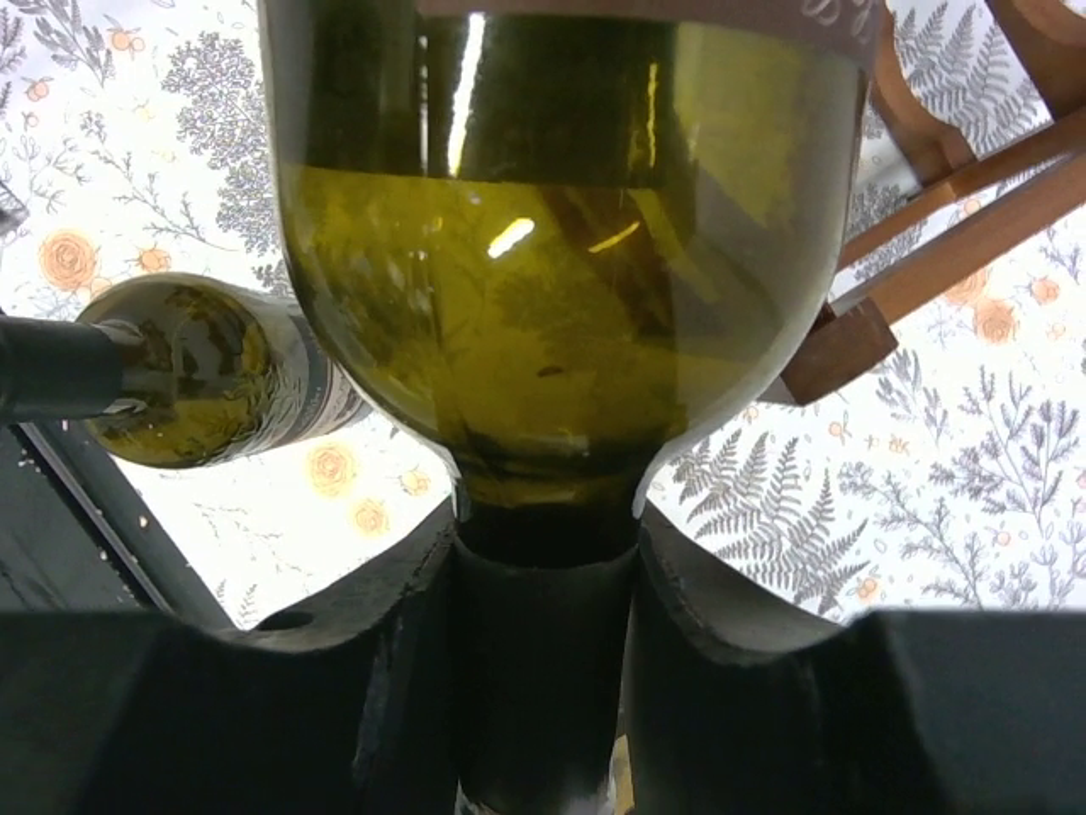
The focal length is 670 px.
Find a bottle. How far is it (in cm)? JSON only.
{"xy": [187, 369], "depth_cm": 22.1}
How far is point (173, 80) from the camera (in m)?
0.420
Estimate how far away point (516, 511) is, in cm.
9.8
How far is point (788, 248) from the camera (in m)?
0.083
